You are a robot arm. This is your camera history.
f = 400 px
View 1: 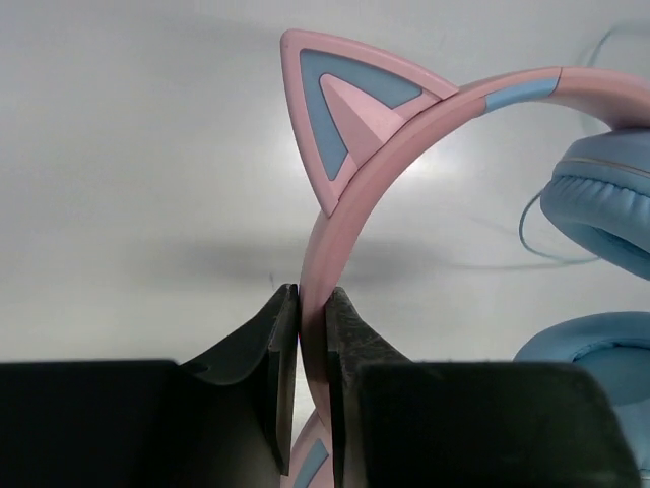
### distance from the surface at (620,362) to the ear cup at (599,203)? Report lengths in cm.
7.4 cm

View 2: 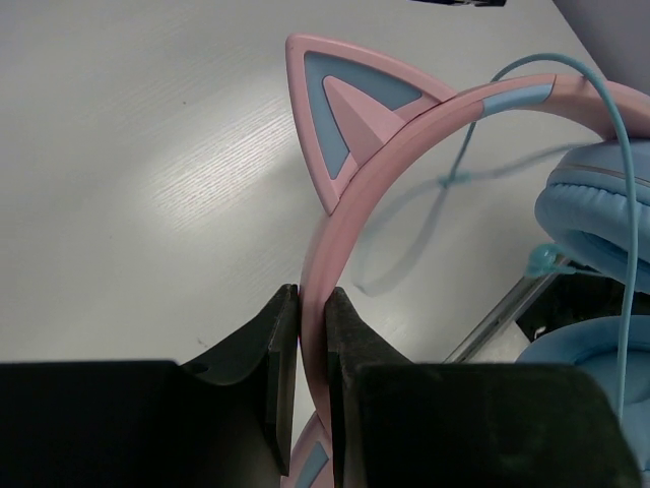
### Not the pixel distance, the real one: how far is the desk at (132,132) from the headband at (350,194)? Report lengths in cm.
34.0 cm

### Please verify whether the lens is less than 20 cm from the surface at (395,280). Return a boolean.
false

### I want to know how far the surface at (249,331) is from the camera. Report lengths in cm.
9.9 cm

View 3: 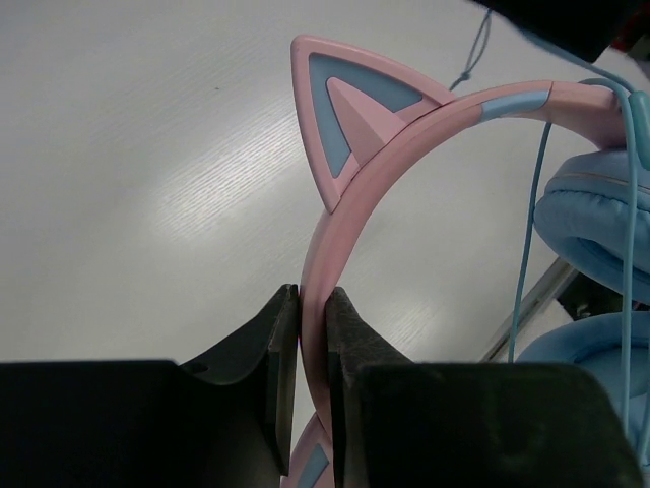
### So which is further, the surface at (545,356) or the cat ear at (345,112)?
the surface at (545,356)

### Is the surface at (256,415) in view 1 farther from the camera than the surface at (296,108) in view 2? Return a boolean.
false

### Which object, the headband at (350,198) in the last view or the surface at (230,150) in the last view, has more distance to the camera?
the surface at (230,150) in the last view

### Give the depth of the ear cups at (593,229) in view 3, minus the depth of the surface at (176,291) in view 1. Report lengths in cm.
-14.9 cm

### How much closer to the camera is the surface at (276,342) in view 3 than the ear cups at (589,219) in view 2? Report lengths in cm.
4.7 cm

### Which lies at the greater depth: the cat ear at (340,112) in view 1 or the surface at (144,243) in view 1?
the surface at (144,243) in view 1

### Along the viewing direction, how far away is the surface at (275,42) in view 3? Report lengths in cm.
42.5 cm

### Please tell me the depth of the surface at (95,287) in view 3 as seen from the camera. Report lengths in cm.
33.7 cm

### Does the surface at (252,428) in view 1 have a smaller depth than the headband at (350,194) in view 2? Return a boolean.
true

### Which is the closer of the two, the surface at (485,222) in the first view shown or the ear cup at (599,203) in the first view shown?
the ear cup at (599,203) in the first view shown

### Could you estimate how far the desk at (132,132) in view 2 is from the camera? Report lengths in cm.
38.3 cm

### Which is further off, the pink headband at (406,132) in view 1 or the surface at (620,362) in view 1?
the surface at (620,362) in view 1

